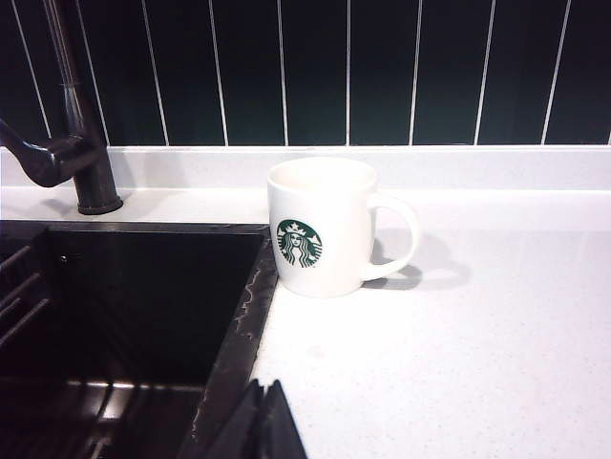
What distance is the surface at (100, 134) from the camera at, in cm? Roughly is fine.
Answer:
49 cm
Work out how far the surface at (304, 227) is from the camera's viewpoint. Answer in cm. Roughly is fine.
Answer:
31 cm
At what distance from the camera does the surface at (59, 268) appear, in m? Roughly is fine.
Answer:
0.46 m
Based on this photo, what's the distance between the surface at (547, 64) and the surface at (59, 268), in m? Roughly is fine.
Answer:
0.57 m
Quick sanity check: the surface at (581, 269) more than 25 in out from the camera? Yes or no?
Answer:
no
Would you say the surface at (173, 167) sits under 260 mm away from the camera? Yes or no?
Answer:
no
